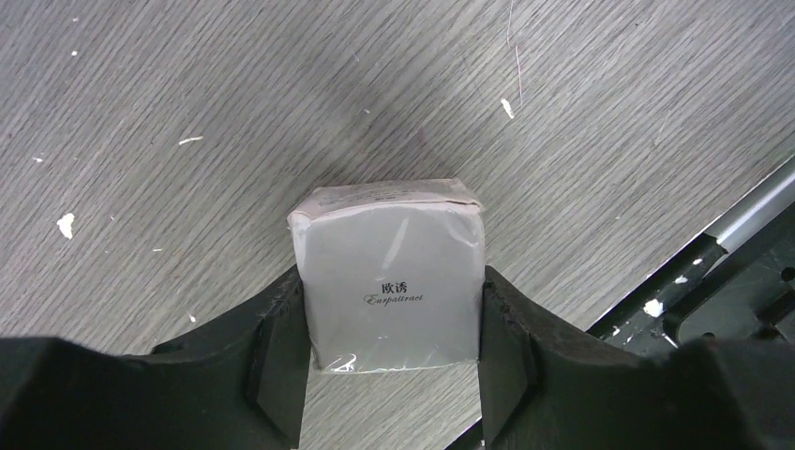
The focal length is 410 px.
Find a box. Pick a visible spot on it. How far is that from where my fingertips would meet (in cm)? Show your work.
Where the fingertips would meet: pixel (390, 276), depth ≈ 14.9 cm
Box: pixel (387, 236), depth ≈ 11.5 cm
Ahead = object depth − fingertip depth = 11.5 − 14.9 = -3.4 cm
Right of the fingertips ≈ 0.0 cm
Down from the fingertips ≈ -1.5 cm
Straight-line distance = √(ahead² + right² + down²) = √((-3.4)² + 0.0² + (-1.5)²) = 3.7 cm
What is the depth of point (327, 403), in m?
0.186
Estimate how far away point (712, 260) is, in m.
0.168
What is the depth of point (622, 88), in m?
0.154
